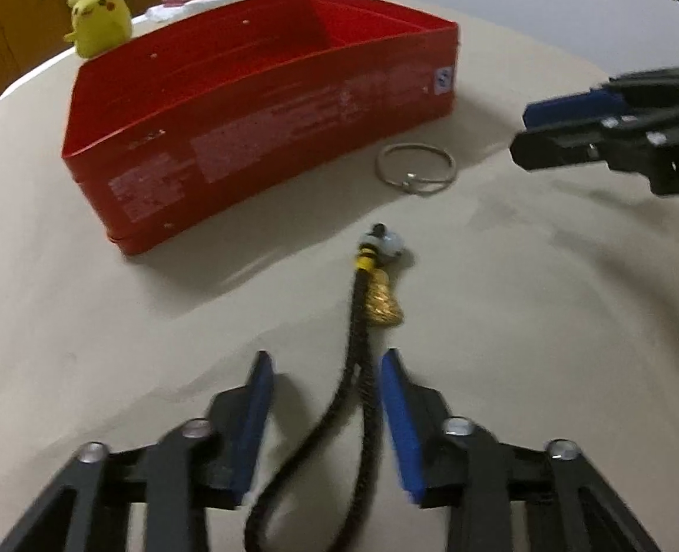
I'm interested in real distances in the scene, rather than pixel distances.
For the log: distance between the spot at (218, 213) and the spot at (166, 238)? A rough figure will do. 0.03 m.
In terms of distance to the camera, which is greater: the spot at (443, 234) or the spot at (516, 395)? The spot at (443, 234).
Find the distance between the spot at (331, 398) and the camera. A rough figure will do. 0.12 m.
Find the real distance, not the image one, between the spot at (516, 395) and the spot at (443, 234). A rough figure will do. 0.08 m.
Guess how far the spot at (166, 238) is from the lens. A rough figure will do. 0.18 m.
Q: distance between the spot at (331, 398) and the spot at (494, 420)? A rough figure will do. 0.06 m.
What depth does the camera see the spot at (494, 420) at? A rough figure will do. 0.11 m.
